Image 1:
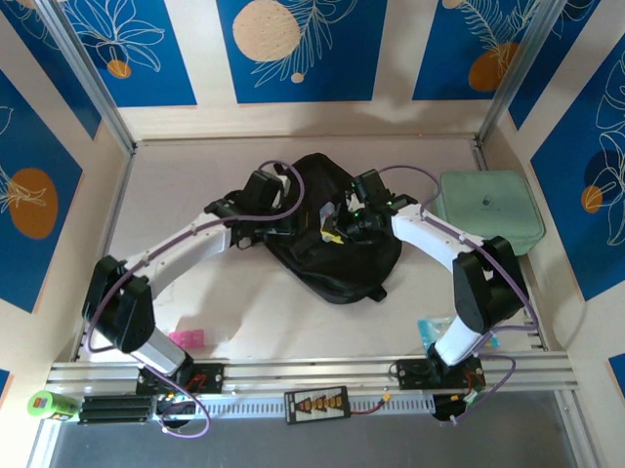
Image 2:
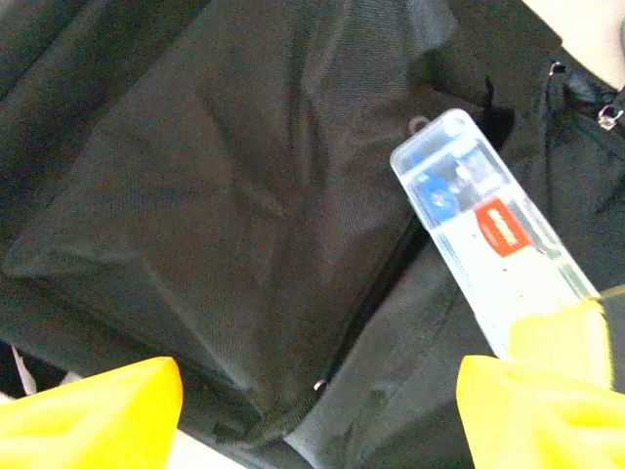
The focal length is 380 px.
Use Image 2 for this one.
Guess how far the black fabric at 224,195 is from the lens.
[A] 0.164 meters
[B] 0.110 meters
[A] 0.164 meters
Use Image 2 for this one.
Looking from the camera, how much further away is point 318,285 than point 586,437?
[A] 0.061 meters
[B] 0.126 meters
[B] 0.126 meters
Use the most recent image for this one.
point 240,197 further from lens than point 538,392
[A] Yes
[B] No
[A] Yes
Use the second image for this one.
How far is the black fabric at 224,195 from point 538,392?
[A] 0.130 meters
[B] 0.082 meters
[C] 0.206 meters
[A] 0.130 meters
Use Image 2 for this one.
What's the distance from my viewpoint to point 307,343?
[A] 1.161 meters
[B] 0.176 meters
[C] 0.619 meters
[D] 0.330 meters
[B] 0.176 meters
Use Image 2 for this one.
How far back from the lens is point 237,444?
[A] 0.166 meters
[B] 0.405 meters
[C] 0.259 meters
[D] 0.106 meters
[A] 0.166 meters
